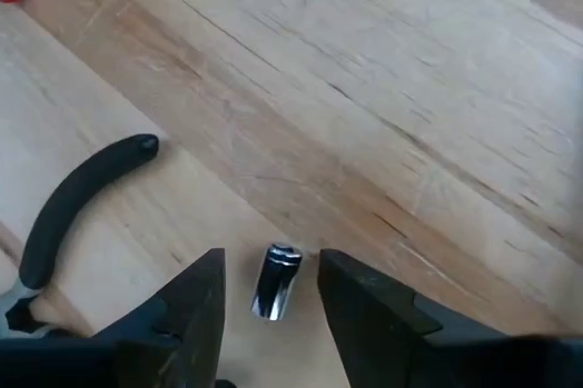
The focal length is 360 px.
Question: Say the depth of the small metal socket. Use cm. Round it.
Answer: 11 cm

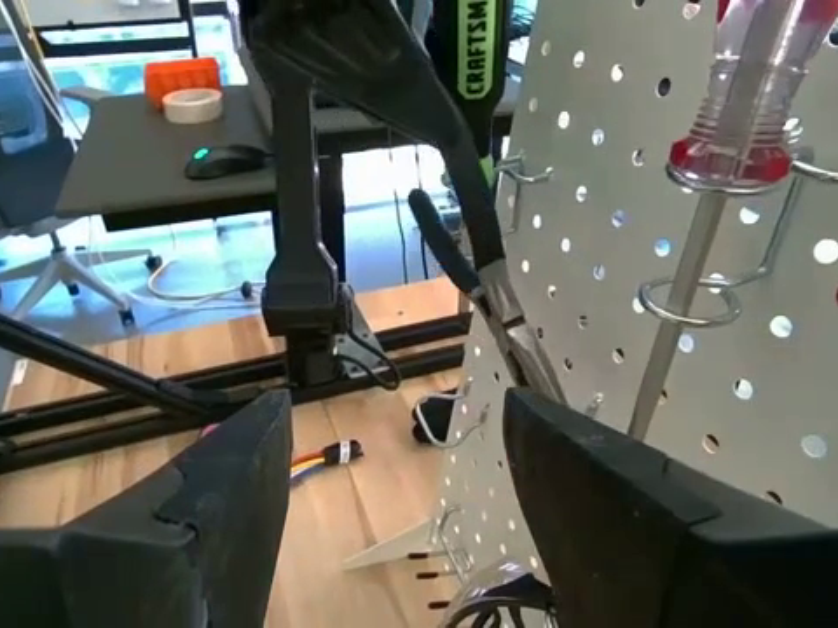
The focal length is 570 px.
Question: Say the depth of the red screwdriver at 749,105. Use cm. Round it.
Answer: 13 cm

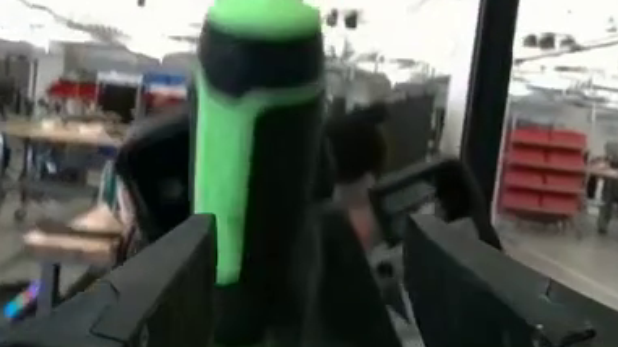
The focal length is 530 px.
Question: Say the depth of the handle at 253,175. Use cm. Round it.
Answer: 12 cm

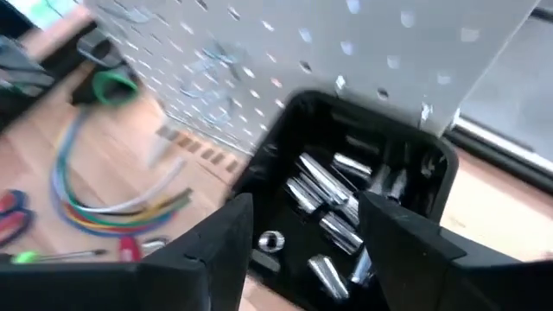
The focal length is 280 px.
Question: Say the depth of the small black bin at 346,187. Use cm. Round it.
Answer: 18 cm

